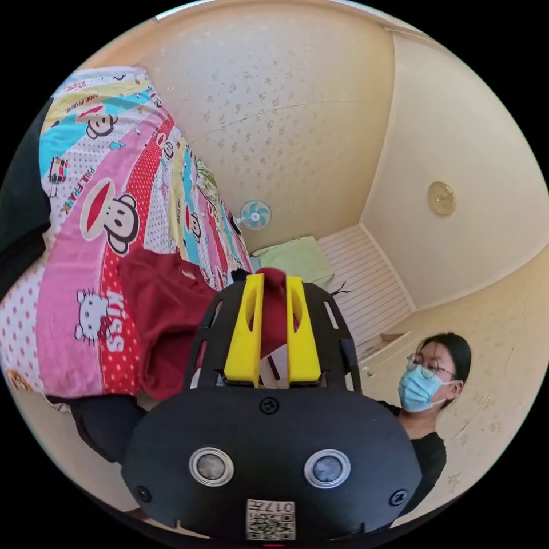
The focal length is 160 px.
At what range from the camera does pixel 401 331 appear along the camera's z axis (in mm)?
2214

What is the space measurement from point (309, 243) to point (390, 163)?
6.706 feet

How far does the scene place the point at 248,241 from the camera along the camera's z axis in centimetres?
269.6

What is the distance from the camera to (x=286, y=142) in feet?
4.610

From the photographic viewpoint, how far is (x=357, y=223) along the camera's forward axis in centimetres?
340.8

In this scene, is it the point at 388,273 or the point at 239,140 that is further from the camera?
the point at 388,273

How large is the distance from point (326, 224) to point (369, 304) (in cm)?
183.8

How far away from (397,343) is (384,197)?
2.441m

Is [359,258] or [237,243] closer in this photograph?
[237,243]

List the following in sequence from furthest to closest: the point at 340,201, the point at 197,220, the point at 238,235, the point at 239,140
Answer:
1. the point at 340,201
2. the point at 238,235
3. the point at 239,140
4. the point at 197,220

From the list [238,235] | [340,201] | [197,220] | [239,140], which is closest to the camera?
[197,220]

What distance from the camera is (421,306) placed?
2563 millimetres

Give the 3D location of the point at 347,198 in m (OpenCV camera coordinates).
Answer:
(1.266, -1.468, 2.533)

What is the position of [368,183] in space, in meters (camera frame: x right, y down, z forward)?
(1.631, -1.729, 2.320)

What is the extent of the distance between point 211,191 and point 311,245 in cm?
214.7

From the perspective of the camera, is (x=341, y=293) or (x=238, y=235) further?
(x=341, y=293)

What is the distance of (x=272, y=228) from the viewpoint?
2637 millimetres

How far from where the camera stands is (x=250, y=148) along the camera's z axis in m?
1.362

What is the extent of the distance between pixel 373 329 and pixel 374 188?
271.3cm

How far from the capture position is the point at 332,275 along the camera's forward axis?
2.855m

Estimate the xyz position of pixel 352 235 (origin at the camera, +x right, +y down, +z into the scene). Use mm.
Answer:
(1707, -1004, 3345)

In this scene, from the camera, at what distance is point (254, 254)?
2.953m

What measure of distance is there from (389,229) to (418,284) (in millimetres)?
1216
